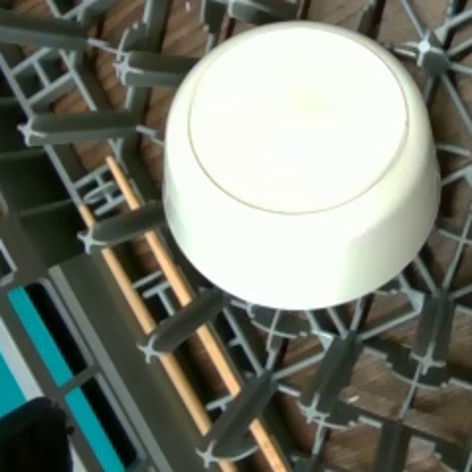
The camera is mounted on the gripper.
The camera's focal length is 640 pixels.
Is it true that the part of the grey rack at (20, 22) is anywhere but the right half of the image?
yes
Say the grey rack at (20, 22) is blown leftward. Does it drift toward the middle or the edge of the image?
the edge
